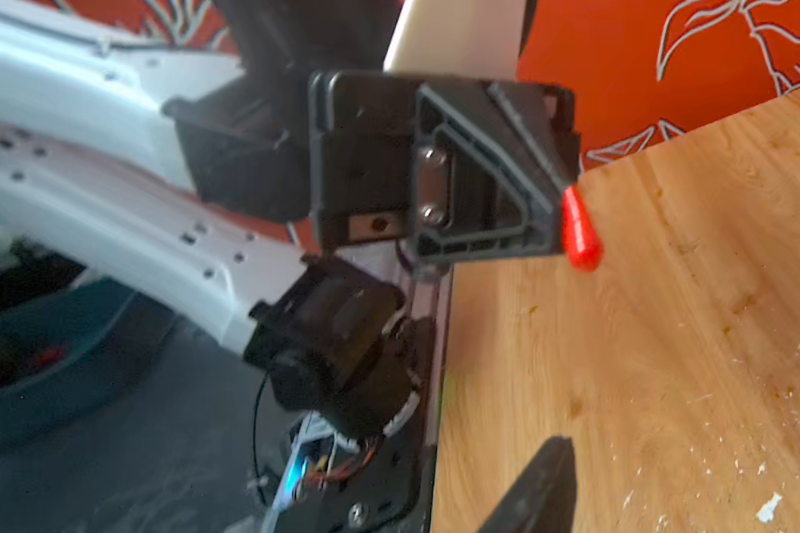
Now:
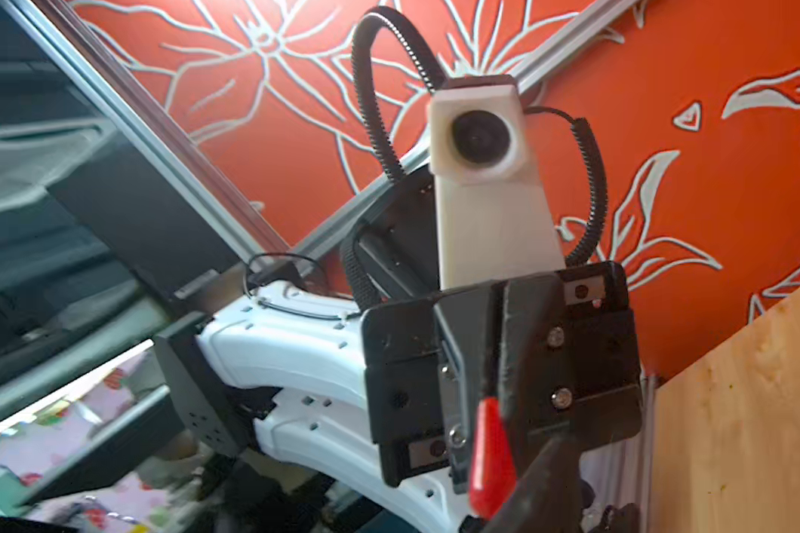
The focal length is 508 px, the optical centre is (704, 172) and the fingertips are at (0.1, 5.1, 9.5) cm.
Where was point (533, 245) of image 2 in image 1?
[494, 51]
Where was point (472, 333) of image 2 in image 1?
[494, 126]
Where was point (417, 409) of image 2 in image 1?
[371, 184]
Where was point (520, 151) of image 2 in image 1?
out of view
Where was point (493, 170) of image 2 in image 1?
out of view
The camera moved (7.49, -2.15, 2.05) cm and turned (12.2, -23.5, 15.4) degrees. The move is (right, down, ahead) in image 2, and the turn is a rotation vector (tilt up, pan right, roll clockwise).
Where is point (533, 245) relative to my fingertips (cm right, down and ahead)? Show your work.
Match in image 1: (494, 51)
Lens distortion: small
With the camera's turn undone = (494, 51) rotated by (-12.2, 23.5, -15.4) degrees = (705, 194)
Parallax in x = 705 - 533 = 172 px
Pixels from centre = 705 - 704 = 1 px
Depth = (focal length * move right - pixels from centre * move ahead) / parallax = (508 * 7.49 - 1 * 2.05) / 172 = (3804.92 - 2.05) / 172 = 3802.87 / 172 = 22.1 cm
Right of the camera ~ -7.4 cm
Down from the camera ~ 3.0 cm
From the fingertips = (right, down, depth) - fingertips = (-7.4, 3.0, 22.1) - (0.1, 5.1, 9.5) = (-7.5, -2.1, 12.6) cm
Is that point where the fingertips would close? no
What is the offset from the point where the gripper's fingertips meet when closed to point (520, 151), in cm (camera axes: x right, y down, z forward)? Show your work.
Match in image 1: out of view, so can't triangulate
Depth by eye ~ 21.5 cm
Right of the camera = (x - centre x) * depth / focal length = (520 - 704) * 21.5 / 508 = -7.8 cm
Down from the camera = (y - centre y) * depth / focal length = (151 - 172) * 21.5 / 508 = -0.9 cm
From the fingertips = (right, down, depth) - fingertips = (-7.8, -0.9, 21.5) - (0.1, 5.1, 9.5) = (-7.9, -6.0, 12.0) cm
Is that point where the fingertips would close? no
